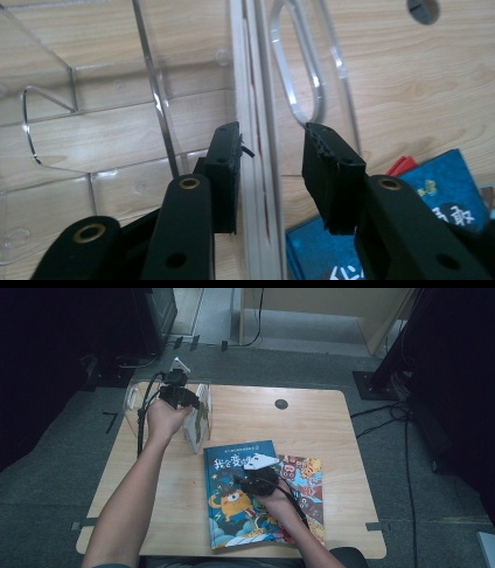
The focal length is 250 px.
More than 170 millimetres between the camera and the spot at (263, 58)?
Nope
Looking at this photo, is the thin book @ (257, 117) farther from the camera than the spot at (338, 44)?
Nope
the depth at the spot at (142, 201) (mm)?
About 225 millimetres
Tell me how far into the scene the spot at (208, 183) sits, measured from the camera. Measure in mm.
About 73 millimetres
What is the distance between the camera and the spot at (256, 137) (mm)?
About 102 millimetres
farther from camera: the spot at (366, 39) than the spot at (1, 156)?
Yep
